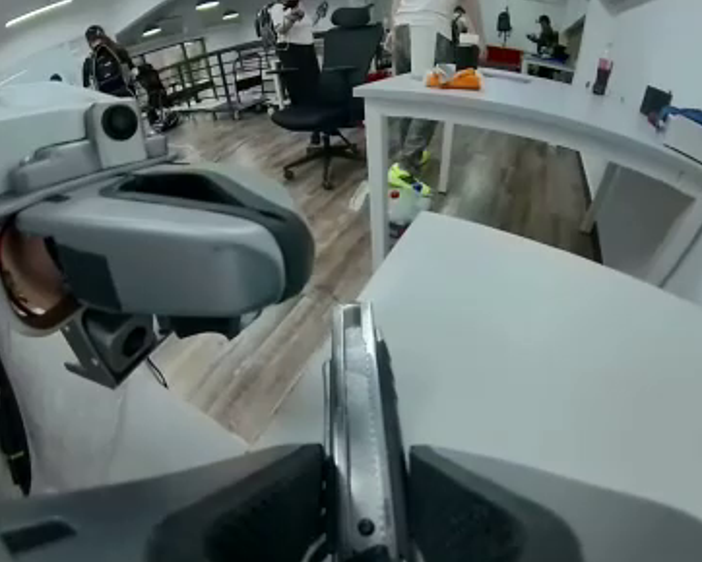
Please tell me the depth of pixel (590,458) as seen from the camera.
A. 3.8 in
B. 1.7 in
A. 3.8 in

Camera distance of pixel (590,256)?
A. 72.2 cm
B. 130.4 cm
B. 130.4 cm

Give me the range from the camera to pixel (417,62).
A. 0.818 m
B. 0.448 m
A. 0.818 m

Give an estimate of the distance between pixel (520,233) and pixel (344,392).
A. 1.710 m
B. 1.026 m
A. 1.710 m

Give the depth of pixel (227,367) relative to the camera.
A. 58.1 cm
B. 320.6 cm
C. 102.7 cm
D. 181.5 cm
C. 102.7 cm

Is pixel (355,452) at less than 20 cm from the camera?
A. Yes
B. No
A. Yes

